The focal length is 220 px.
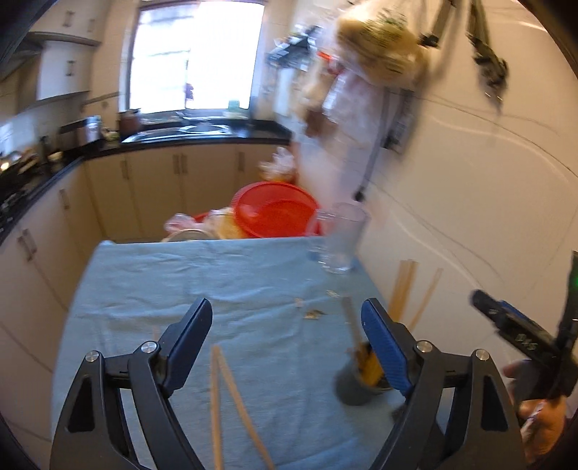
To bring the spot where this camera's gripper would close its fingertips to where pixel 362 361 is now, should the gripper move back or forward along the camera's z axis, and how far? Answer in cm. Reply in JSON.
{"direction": "forward", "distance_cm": 12.5}

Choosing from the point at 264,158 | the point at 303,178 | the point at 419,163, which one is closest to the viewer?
the point at 419,163

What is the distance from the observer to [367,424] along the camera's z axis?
0.243 metres

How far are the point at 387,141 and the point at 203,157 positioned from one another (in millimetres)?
1088

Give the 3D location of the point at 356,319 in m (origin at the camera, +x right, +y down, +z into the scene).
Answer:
(0.141, 0.159, 0.417)

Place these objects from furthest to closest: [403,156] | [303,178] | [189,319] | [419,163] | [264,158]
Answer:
[264,158]
[303,178]
[403,156]
[419,163]
[189,319]

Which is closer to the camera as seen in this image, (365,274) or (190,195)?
(365,274)

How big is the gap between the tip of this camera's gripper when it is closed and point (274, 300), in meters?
0.309

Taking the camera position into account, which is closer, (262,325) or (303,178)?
(262,325)

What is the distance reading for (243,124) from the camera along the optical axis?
1592mm

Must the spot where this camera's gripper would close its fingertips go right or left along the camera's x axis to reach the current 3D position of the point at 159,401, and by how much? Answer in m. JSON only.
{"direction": "left", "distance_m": 0.038}

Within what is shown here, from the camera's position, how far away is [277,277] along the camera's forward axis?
0.480 meters

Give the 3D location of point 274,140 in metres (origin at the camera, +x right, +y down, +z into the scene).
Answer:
(-0.084, -0.633, 1.292)

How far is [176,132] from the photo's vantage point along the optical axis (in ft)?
4.149

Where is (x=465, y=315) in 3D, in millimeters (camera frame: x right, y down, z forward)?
(389, 162, 349)

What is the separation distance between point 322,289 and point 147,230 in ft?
4.809

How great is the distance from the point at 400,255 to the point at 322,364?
381 millimetres

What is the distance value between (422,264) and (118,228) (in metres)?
1.816

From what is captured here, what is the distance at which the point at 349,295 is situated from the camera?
468mm

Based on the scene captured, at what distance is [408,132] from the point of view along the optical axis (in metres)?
0.471

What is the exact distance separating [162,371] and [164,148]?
1408 mm

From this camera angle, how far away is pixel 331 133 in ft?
2.805

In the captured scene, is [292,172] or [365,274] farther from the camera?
[292,172]

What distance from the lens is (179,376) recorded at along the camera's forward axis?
6.8 centimetres

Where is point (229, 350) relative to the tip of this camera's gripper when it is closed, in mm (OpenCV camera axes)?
(-95, 145, 197)

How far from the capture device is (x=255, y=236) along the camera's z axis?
2.372 ft

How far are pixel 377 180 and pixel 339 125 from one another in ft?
0.668
